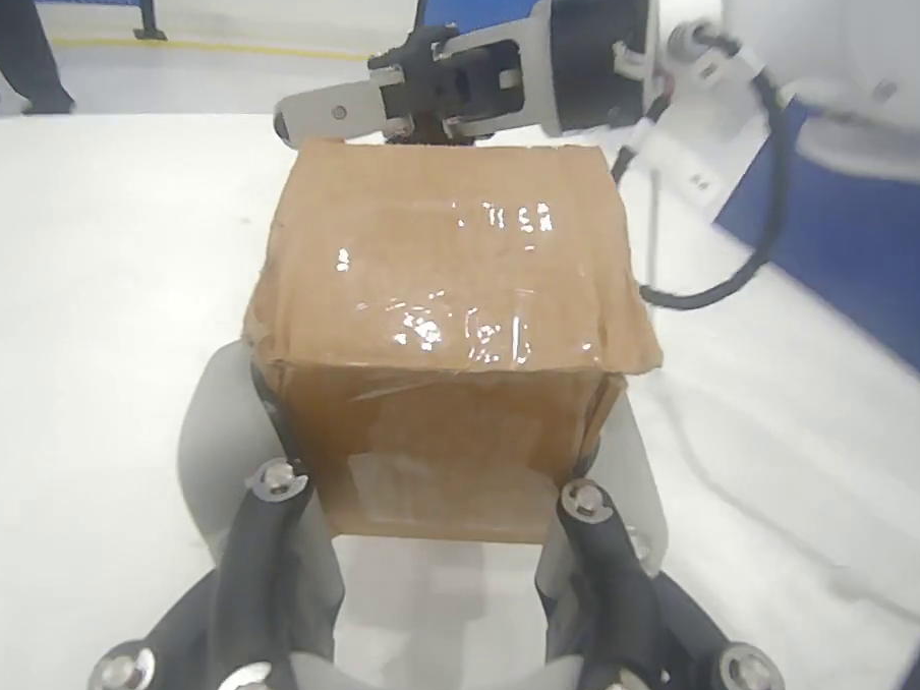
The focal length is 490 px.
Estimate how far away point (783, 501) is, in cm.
27.2
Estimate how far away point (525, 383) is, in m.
0.09
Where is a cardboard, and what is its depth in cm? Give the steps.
Position in the image: (448, 324)
Opposite edges: (247, 338), (657, 346)
Size in pixels = sqrt((657 - 247)**2 + (346 - 338)**2) = 410 px
Real size ~ 7.8 cm
Depth = focal length * real size / size in pixels = 490 * 7.8 / 410 = 9.3 cm
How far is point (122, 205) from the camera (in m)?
0.32
